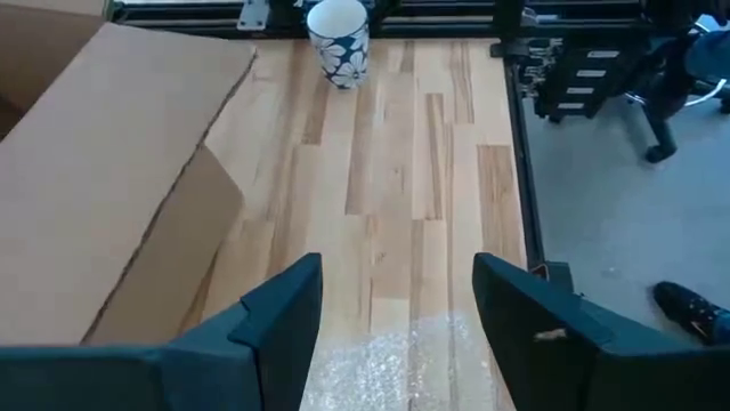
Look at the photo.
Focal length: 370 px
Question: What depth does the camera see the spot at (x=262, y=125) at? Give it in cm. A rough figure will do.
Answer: 56 cm.

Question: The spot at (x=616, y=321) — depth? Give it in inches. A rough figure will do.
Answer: 3 in.

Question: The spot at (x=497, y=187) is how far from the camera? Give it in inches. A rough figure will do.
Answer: 19 in.

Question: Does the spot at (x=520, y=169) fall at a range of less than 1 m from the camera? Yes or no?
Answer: Yes.

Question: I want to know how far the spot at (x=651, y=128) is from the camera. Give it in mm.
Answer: 1304 mm.

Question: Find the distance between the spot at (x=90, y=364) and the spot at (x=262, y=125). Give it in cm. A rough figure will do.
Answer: 56 cm.

